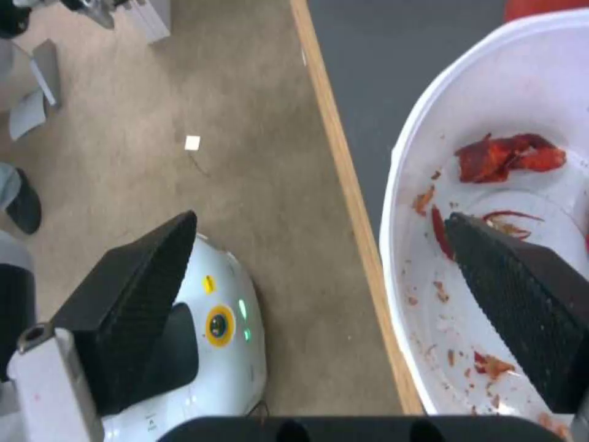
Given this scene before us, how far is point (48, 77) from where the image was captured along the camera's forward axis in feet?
4.652

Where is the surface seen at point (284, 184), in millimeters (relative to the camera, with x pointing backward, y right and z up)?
(-1147, -38, 101)

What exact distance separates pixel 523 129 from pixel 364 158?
0.429ft

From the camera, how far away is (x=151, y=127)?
1299mm

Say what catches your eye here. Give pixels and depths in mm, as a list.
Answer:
- bowl [424, 111]: 197 mm

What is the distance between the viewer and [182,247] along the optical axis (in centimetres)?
11.0

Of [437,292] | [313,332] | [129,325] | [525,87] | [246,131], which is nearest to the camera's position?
[129,325]

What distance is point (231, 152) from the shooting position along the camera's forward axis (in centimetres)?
120.7

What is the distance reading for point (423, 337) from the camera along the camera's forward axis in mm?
254

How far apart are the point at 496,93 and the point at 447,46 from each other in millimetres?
95

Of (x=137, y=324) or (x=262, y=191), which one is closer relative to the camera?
(x=137, y=324)

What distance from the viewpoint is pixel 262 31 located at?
128.8cm

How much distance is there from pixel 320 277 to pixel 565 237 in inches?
33.41

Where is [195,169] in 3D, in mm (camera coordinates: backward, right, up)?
(-1224, -409, 156)

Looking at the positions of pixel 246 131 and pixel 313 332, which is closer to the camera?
pixel 313 332

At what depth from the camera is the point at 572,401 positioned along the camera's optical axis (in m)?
0.072

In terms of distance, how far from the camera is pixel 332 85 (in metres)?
0.315

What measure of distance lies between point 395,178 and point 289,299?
3.027 ft
